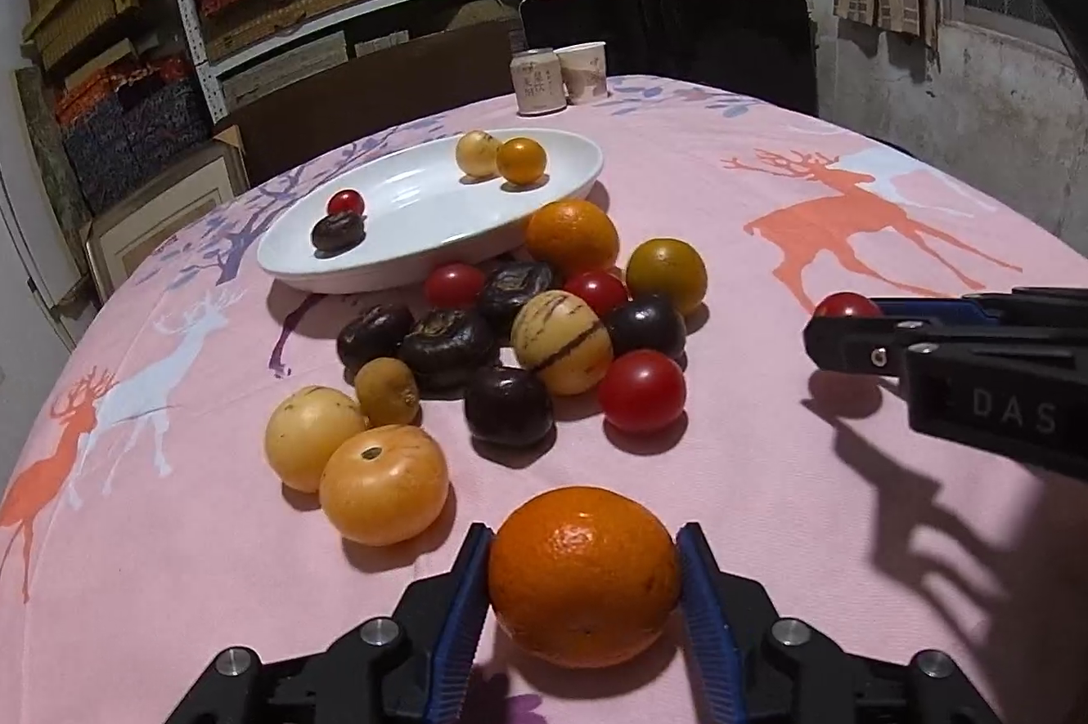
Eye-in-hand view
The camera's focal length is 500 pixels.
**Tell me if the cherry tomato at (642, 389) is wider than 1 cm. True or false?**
true

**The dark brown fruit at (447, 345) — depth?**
20.2 cm

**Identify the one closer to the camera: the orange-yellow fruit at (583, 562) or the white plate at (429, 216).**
the orange-yellow fruit

